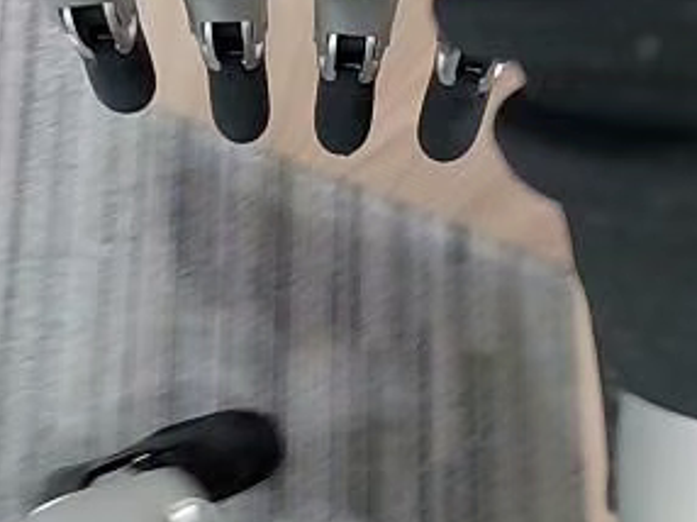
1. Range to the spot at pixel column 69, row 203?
600mm
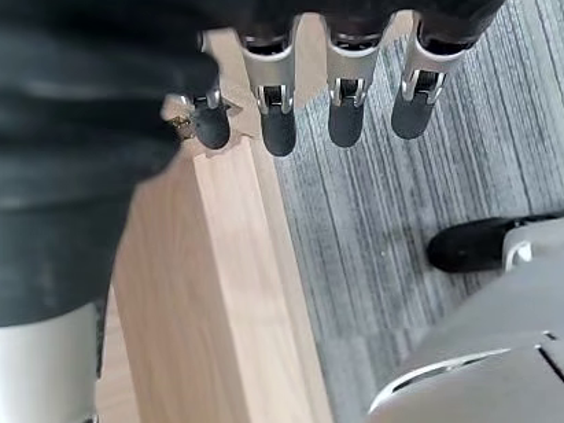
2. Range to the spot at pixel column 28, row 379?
57mm
